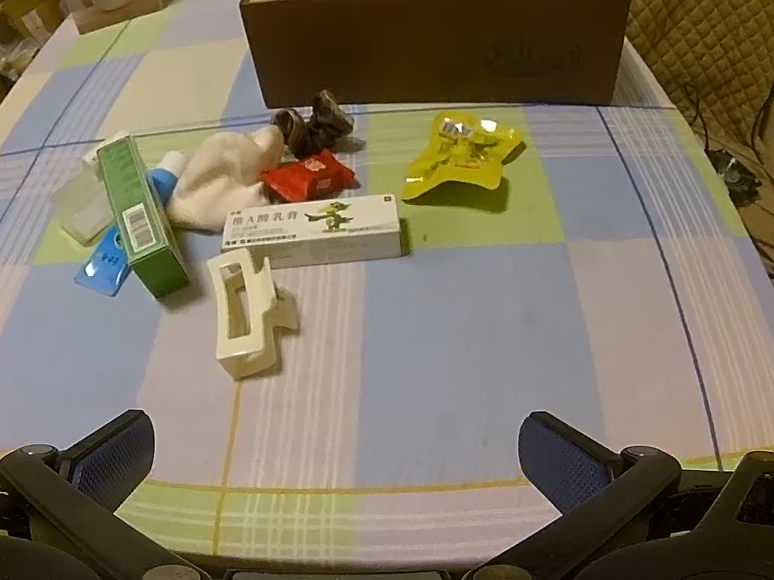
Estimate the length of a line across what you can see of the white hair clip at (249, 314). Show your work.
Real size ≈ 5.3 cm
Endpoints: (216, 317), (295, 310)
Size in pixels = √((295 − 216)² + (317 − 310)²) = 79 px
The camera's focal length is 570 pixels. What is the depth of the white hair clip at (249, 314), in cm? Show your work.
Depth = focal length × real size ÷ size in pixels = 570 × 5.3 ÷ 79 = 38.2 cm
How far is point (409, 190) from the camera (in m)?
0.430
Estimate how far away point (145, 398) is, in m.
0.347
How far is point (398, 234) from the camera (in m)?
0.377
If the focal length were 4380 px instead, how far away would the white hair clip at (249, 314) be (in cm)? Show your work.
Depth = focal length × real size ÷ size in pixels = 4380 × 5.3 ÷ 79 = 293.8 cm
